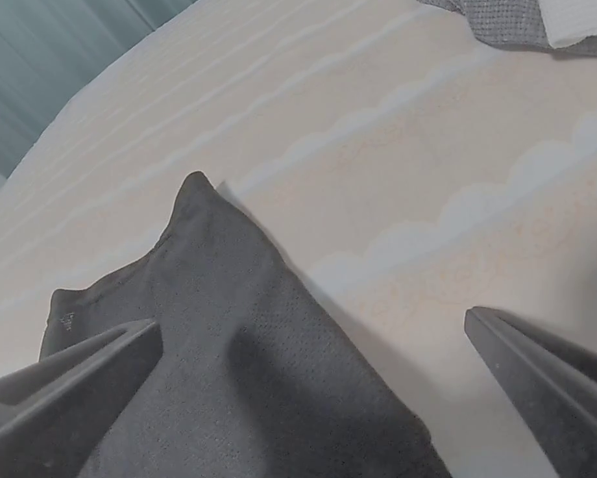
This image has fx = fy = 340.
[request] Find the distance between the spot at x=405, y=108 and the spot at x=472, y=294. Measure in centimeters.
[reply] Close to 9.5 cm.
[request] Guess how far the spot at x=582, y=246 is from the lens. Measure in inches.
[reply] Estimated at 3.3 in.
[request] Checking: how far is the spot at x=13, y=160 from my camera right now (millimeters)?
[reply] Roughly 1860 mm from the viewpoint.
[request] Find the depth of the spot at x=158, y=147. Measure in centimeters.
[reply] 28.6 cm from the camera.
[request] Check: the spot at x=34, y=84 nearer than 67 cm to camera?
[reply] No.
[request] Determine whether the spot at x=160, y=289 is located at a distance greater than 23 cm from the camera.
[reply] No.
